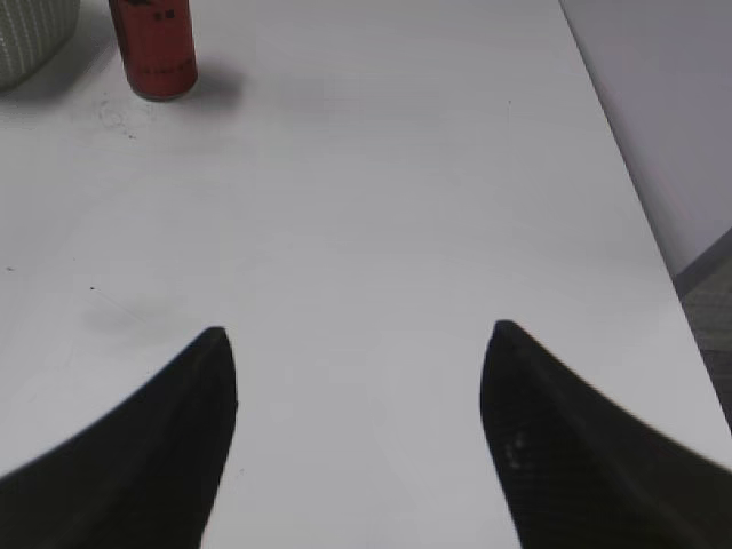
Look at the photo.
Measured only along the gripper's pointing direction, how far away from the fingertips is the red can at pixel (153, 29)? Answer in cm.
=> 32.3 centimetres
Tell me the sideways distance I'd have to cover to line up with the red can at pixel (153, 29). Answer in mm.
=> 138 millimetres left
